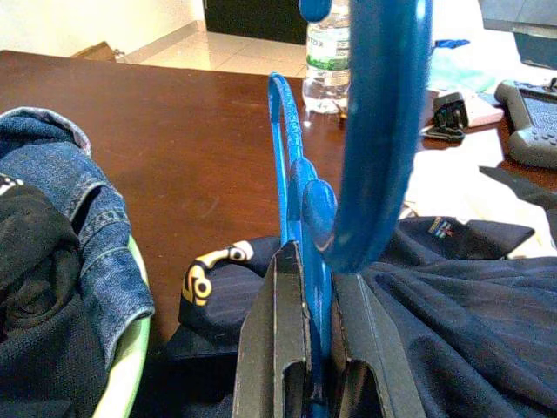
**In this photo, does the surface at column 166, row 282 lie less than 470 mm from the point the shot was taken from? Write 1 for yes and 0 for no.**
1

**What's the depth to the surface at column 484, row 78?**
About 37.6 in.

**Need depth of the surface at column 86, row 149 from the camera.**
The surface at column 86, row 149 sits about 10.6 in away.

